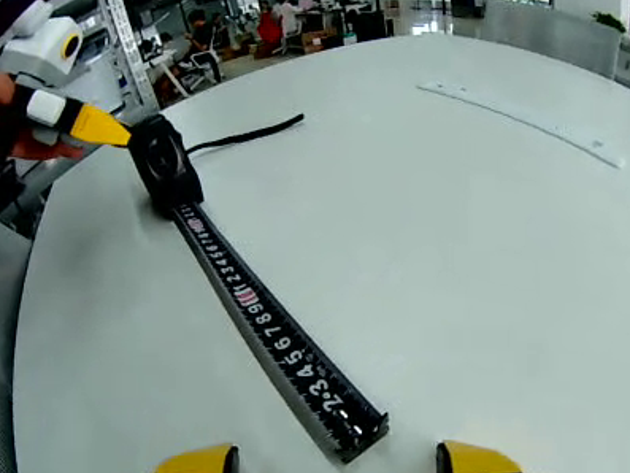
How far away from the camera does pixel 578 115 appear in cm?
34.4

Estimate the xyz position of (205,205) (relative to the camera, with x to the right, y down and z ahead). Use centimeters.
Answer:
(-9.8, -3.0, 28.9)

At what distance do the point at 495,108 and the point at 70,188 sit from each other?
65.6cm

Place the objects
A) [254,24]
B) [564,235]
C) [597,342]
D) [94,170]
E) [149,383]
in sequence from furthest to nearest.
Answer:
1. [254,24]
2. [94,170]
3. [564,235]
4. [149,383]
5. [597,342]

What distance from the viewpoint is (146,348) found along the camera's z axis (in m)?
0.183

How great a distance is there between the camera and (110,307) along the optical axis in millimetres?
218

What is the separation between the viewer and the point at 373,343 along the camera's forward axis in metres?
0.158

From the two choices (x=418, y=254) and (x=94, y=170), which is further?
(x=94, y=170)

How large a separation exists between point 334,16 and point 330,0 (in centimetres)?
39.0

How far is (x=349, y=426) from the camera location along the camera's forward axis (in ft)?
0.372

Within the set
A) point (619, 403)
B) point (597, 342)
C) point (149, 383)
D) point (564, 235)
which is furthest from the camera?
point (564, 235)

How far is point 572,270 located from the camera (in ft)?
0.538

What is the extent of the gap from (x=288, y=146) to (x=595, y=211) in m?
0.298

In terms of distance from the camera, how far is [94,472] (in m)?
0.122

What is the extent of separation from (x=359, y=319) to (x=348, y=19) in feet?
16.619

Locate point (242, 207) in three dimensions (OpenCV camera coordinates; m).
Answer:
(-0.060, -0.025, 0.274)

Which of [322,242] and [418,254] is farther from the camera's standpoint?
[322,242]

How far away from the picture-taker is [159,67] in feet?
11.184

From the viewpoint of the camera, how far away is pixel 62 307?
0.233 metres

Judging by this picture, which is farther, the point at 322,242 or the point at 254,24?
the point at 254,24

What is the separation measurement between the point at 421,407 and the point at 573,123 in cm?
41.8

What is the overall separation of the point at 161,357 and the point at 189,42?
15.544 feet

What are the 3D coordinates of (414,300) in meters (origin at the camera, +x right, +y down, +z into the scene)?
(0.054, 0.034, 0.172)
